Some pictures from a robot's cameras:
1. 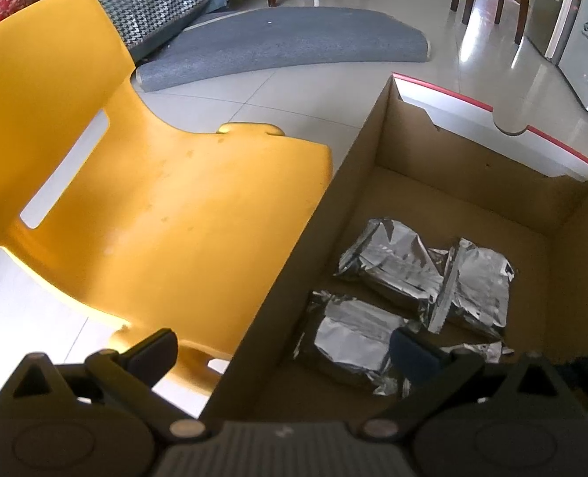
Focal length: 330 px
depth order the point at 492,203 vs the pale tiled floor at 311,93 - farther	pale tiled floor at 311,93
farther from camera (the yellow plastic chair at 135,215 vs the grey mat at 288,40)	grey mat
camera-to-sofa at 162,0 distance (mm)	898
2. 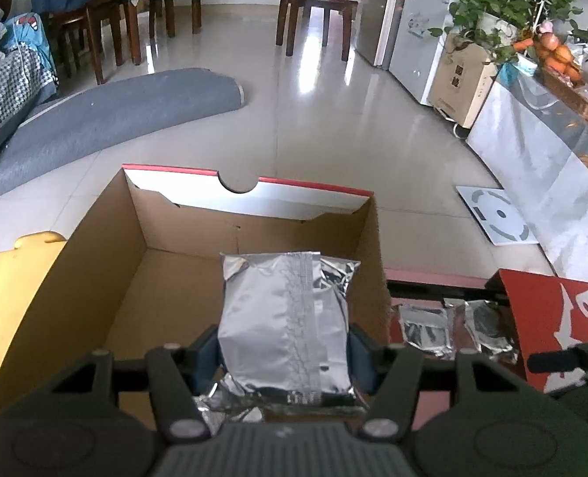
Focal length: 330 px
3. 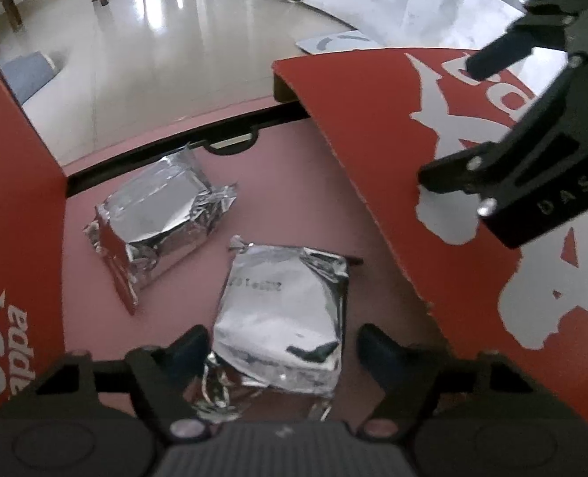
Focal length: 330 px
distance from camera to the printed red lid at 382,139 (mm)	180
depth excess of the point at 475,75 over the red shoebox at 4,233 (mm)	56
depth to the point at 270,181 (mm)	216
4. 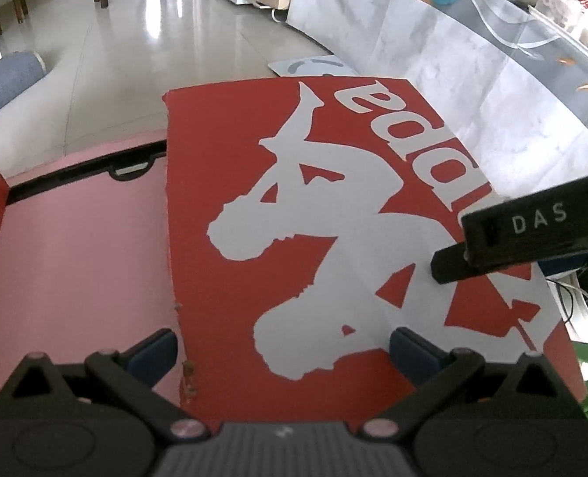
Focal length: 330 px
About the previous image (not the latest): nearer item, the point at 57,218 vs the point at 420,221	point at 420,221
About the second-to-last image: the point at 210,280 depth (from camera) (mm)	176
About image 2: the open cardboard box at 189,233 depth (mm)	329
